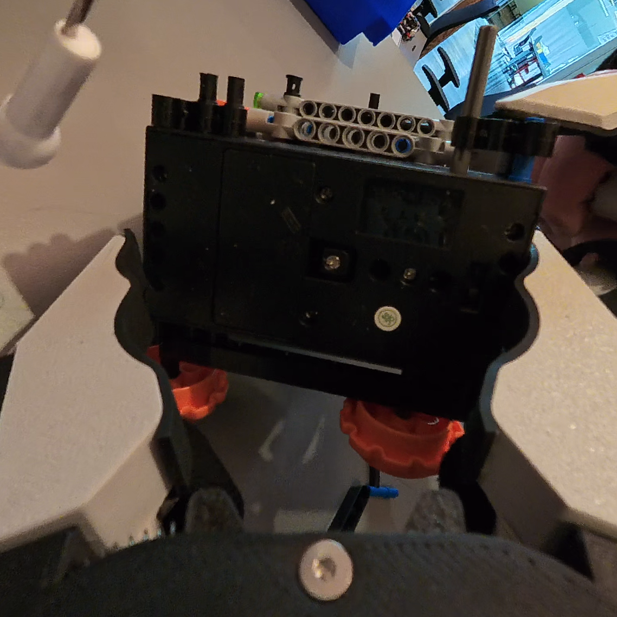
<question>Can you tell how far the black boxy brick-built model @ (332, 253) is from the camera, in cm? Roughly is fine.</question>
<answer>11 cm</answer>
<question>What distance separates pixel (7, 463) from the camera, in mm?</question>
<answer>69 mm</answer>
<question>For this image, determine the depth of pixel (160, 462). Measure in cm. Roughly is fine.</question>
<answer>7 cm</answer>
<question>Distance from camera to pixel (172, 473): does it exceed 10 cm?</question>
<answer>no</answer>
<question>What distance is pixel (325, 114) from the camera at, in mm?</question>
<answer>125 mm</answer>
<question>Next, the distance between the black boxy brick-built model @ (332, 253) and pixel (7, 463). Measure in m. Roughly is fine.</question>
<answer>0.08 m</answer>
